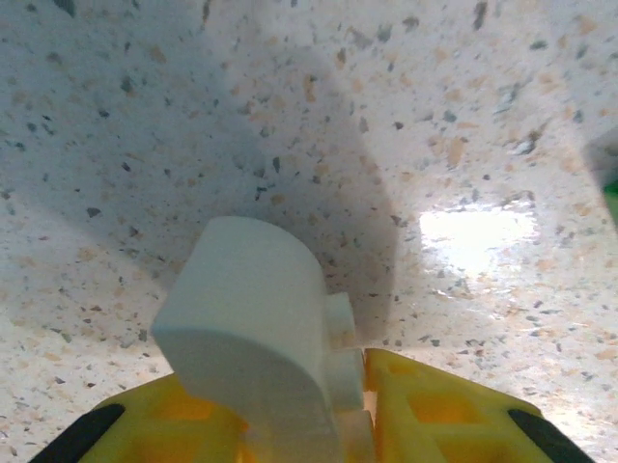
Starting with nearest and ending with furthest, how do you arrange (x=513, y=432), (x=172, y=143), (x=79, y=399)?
(x=513, y=432)
(x=172, y=143)
(x=79, y=399)

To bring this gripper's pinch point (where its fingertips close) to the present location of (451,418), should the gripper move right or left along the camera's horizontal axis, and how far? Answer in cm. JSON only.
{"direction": "right", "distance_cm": 2.6}

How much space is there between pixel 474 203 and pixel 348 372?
4.6cm

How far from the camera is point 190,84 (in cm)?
7.1

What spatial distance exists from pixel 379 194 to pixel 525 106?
33mm

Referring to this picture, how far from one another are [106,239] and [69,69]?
36 mm

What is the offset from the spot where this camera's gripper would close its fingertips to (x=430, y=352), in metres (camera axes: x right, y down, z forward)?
(0.031, -0.001, 0.008)

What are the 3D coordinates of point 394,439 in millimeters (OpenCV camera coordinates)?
(13, 32, 58)

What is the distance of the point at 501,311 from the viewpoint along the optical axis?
0.312 feet

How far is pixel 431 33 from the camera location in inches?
2.66

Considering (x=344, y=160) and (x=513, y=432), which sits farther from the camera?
(x=344, y=160)

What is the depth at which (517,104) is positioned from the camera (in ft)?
0.24

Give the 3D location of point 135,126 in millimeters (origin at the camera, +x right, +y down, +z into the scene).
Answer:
(-34, -21, 74)

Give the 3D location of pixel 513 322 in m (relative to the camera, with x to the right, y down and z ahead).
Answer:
(0.053, 0.024, 0.097)

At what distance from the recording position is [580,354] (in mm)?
102

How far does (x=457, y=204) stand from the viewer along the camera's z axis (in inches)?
3.23

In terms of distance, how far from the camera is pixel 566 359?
0.336ft

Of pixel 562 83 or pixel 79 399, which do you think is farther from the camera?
pixel 79 399

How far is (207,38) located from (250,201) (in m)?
0.03

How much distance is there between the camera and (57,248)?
0.09 m

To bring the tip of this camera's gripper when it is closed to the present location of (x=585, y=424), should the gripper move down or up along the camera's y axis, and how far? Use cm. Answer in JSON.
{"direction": "down", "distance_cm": 2.5}

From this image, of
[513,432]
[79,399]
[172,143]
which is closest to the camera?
[513,432]

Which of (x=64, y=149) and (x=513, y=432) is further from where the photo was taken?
(x=64, y=149)

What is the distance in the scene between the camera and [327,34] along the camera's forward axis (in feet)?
0.22

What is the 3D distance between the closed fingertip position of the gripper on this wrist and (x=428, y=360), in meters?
0.03

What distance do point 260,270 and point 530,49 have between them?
0.210 feet

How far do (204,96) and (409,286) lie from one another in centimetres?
6.3
